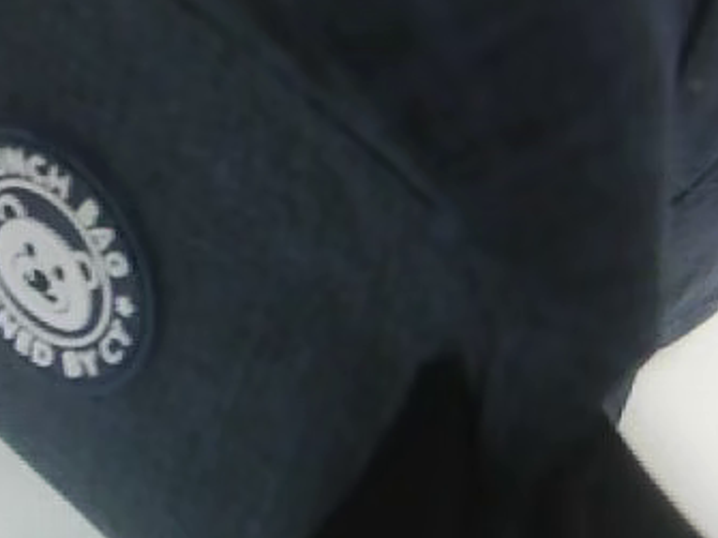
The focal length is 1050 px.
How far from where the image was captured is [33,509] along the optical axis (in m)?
0.210

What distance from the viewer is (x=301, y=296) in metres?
0.116

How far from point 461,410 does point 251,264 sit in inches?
1.15

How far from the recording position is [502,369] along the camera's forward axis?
10.3cm

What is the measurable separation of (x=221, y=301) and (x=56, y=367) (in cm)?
3.5

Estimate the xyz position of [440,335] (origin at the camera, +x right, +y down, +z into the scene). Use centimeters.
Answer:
(0.8, 0.7, 10.7)

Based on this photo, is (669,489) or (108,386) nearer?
(108,386)

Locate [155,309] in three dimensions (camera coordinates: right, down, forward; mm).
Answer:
(-24, 5, 129)

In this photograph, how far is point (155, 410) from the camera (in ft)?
0.453

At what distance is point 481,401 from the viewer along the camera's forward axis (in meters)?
0.105

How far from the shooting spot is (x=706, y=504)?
206mm

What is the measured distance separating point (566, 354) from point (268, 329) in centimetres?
3.5

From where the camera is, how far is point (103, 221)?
126 mm

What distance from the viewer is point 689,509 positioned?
0.206 m

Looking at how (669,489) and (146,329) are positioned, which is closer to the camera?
(146,329)

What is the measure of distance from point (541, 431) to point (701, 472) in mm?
123

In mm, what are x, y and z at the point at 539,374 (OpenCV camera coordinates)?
(17, 10, 102)

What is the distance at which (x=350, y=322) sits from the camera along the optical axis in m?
0.113
